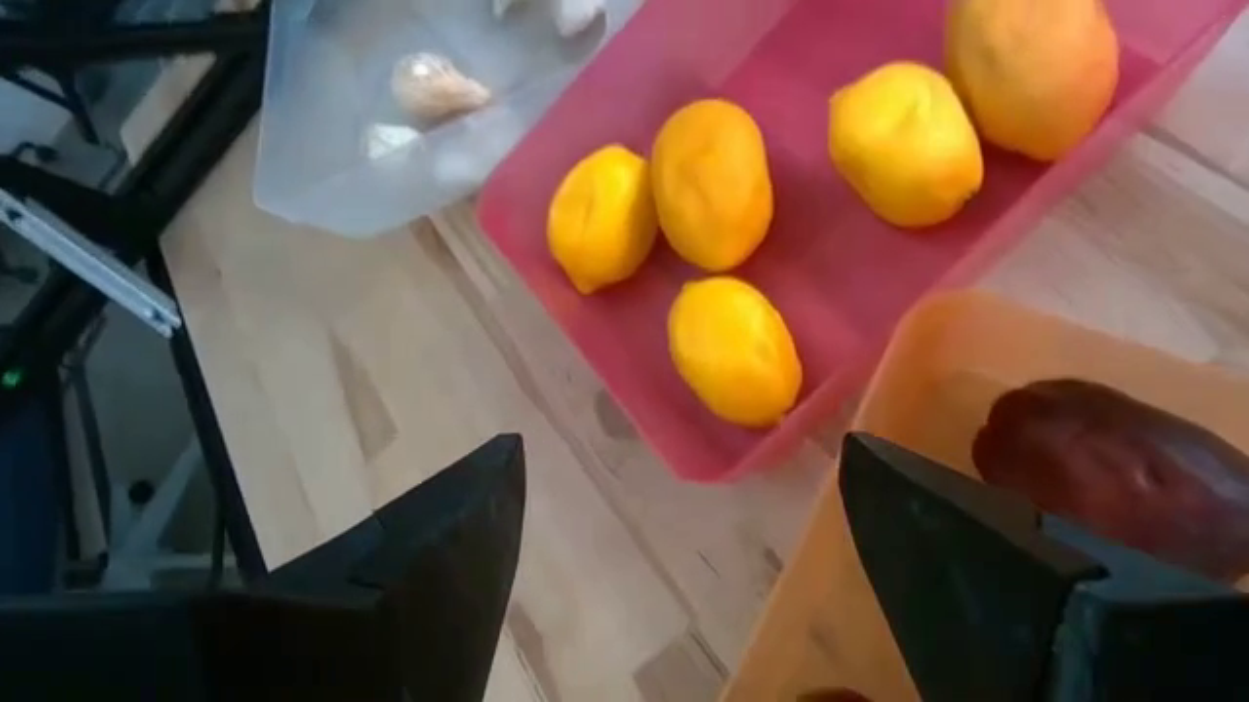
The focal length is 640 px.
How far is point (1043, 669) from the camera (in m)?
0.06
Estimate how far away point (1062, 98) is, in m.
0.22
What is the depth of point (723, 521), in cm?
28.3
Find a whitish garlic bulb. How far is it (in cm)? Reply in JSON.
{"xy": [436, 90], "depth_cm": 40.0}
